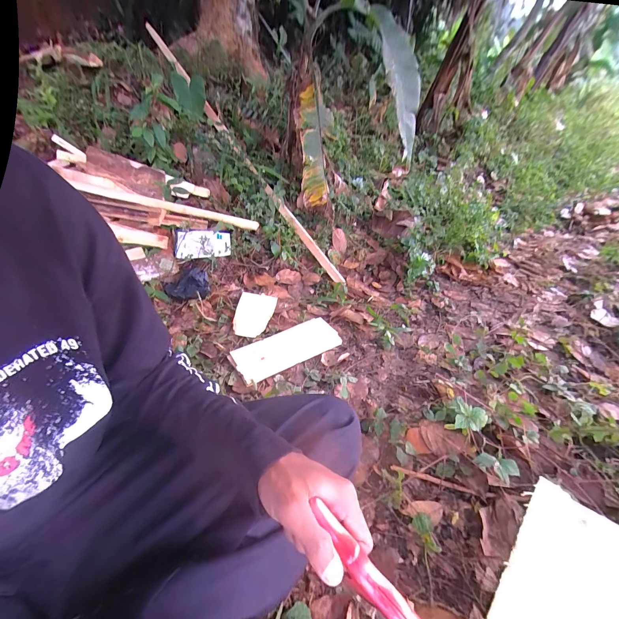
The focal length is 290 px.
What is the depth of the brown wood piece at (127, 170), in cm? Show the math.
Opposite edges: (86, 158), (164, 188)
Real size ≈ 29.5 cm
Size in pixels = √((164 - 86)² + (188 - 158)²) = 84 px
Depth = focal length × real size / size in pixels = 290 × 29.5 / 84 = 101.8 cm
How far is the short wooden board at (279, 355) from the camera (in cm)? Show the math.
Opposite edges: (238, 372), (334, 329)
Real size ≈ 30.6 cm
Size in pixels = √((334 - 238)² + (372 - 329)²) = 105 px
Depth = focal length × real size / size in pixels = 290 × 30.6 / 105 = 84.5 cm
